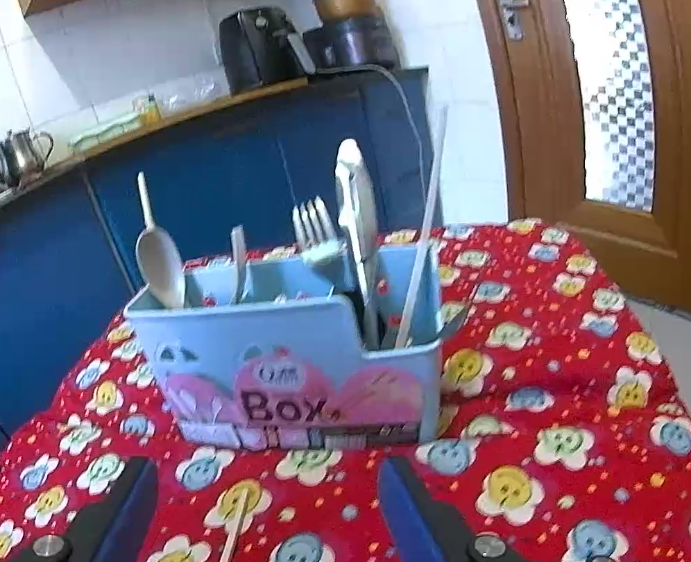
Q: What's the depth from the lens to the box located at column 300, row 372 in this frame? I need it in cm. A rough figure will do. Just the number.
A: 23
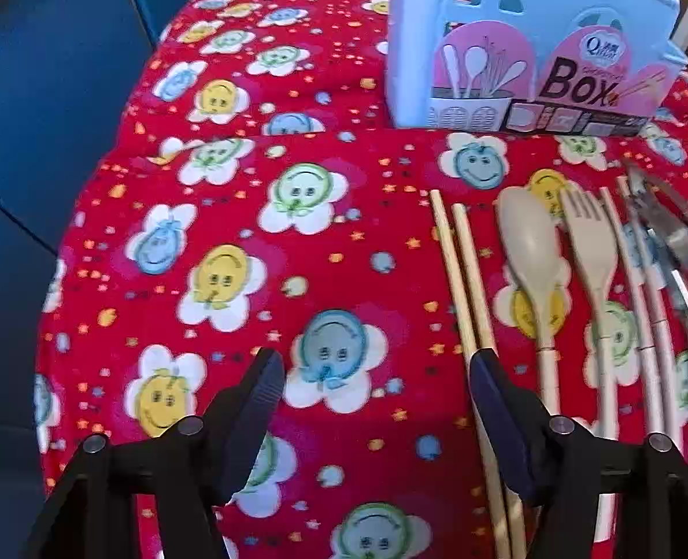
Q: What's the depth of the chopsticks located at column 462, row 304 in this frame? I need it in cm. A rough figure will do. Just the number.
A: 13
